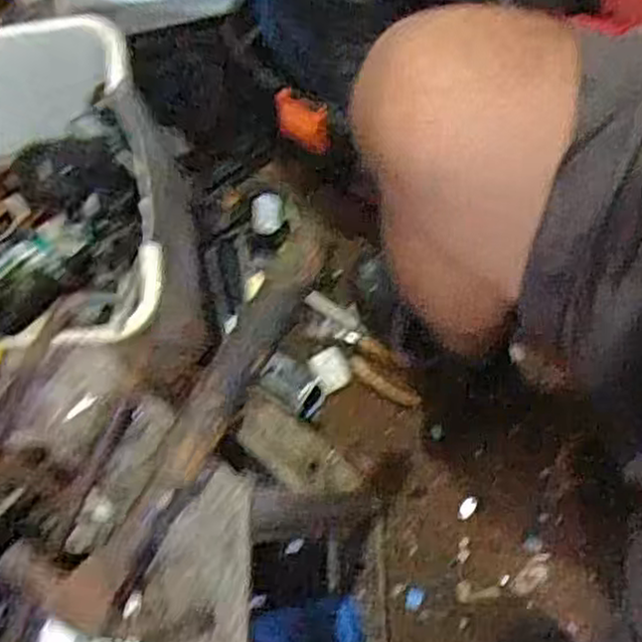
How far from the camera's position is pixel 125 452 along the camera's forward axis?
1.740 ft

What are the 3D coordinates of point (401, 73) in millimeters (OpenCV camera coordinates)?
(45, -129, 380)

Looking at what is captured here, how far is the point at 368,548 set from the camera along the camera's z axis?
0.80m

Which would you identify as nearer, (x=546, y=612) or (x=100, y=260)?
(x=546, y=612)

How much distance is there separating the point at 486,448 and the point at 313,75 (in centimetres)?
47.6

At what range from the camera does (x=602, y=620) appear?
756 millimetres

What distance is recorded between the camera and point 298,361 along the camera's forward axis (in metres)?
0.87

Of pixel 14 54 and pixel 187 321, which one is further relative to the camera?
pixel 187 321

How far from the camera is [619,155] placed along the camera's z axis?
36.1 cm

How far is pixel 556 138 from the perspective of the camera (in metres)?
0.36

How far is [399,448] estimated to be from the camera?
0.85 meters

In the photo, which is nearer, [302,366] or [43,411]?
[43,411]

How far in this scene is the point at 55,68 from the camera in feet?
2.51

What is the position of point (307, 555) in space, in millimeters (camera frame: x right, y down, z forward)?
(-8, 250, 787)

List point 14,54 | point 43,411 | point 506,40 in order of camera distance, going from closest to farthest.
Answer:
point 506,40 < point 43,411 < point 14,54

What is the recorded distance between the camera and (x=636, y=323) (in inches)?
15.76

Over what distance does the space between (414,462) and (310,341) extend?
0.19m

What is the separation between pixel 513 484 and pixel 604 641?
0.19m

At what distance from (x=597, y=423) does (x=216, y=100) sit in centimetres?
58.7

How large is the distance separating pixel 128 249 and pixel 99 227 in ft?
0.14

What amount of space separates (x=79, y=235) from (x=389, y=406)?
399mm

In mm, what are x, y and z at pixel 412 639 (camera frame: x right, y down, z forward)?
(102, 337, 762)

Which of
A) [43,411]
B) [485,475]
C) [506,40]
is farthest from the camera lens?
[485,475]
